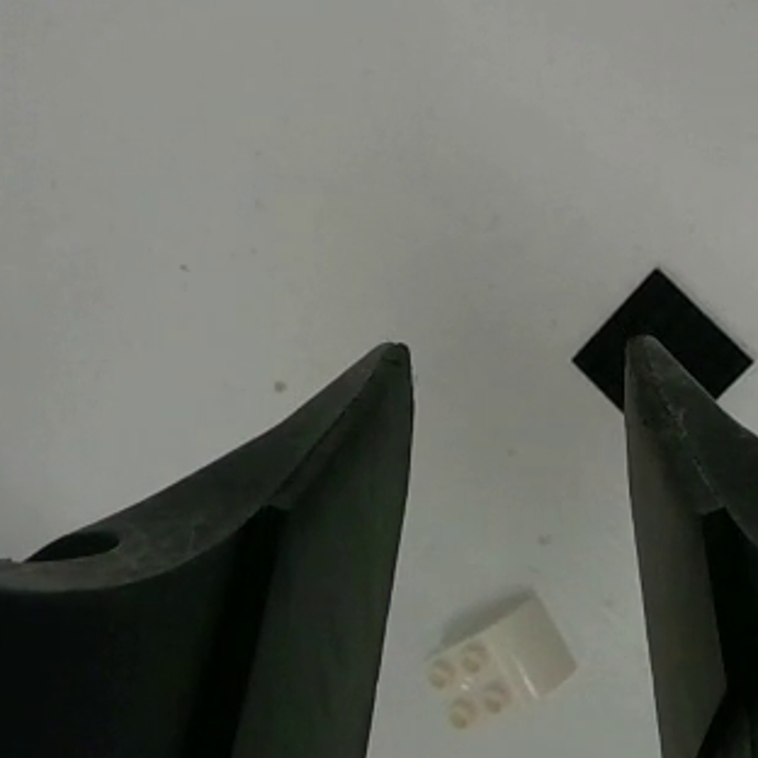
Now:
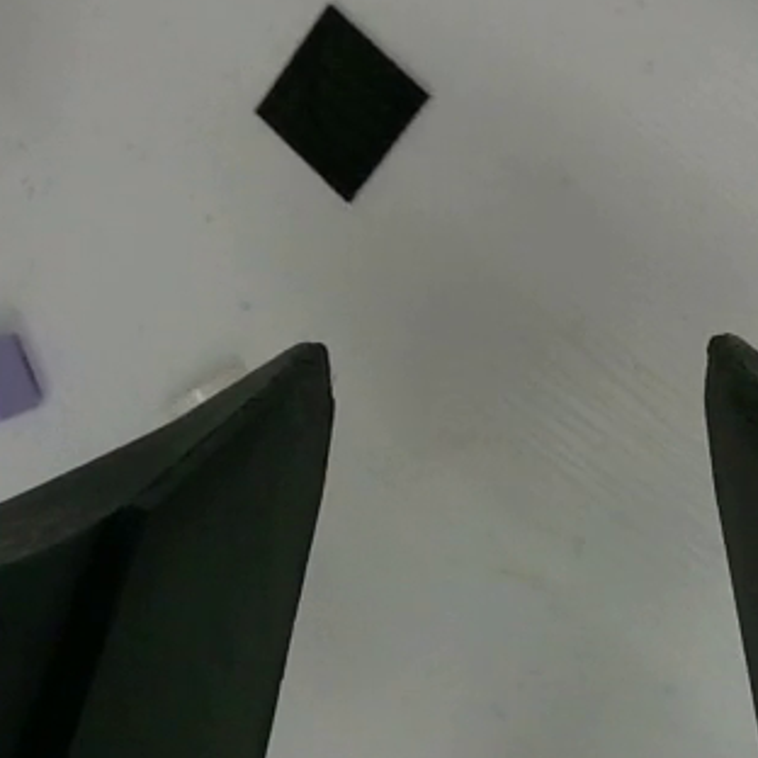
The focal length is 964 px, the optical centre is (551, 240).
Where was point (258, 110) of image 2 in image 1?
[575, 359]
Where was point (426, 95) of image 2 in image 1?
[750, 361]
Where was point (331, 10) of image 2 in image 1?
[657, 274]
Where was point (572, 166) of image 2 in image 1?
out of view
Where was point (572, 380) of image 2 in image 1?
out of view
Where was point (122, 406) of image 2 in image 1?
[404, 625]
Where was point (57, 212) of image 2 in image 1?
hidden
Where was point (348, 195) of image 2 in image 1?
hidden
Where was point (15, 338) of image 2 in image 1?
hidden
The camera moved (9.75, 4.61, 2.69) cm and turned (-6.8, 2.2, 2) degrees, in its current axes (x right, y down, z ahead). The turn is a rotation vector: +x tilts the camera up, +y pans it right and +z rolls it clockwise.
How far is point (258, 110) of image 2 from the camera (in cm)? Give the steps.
Same point in image 1: (575, 359)
Lens distortion: small
Without the rotation = (575, 359) rotated by (6.8, -2.2, -2) degrees = (540, 244)
Shift in x = 540 - 258 = 282 px
Pixels from centre = 540 - 551 = -11 px
Depth = (focal length * move right - pixels from centre * move ahead) / shift = (964 * 9.75 - (-11) * 2.69) / 282 = (9399 - (-29.59)) / 282 = 9428.59 / 282 = 33.4 cm
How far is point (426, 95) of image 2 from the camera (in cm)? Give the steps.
Same point in image 1: (750, 361)
Lens distortion: small
Without the rotation = (750, 361) rotated by (6.8, -2.2, -2) degrees = (712, 239)
Shift in x = 712 - 426 = 286 px
Pixels from centre = 712 - 551 = 161 px
Depth = (focal length * move right - pixels from centre * move ahead) / shift = (964 * 9.75 - 161 * 2.69) / 286 = (9399 - 433.09) / 286 = 8965.91 / 286 = 31.3 cm
